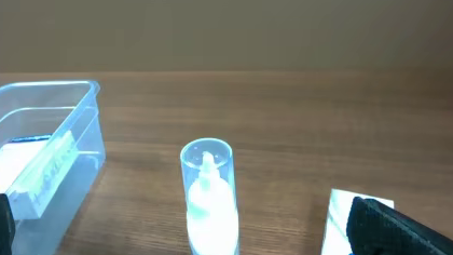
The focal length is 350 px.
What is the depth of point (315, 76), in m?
0.564
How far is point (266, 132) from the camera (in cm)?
44.1
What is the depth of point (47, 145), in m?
0.298
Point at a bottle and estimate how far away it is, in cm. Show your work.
Location: (206, 241)
Opposite edges: (186, 212), (236, 207)
Size in the image = √((236 - 186)² + (212 - 207)²) = 50 px
True size ≈ 2.9 cm
Distance = focal length × true size / size in the image = 350 × 2.9 / 50 = 20.3 cm
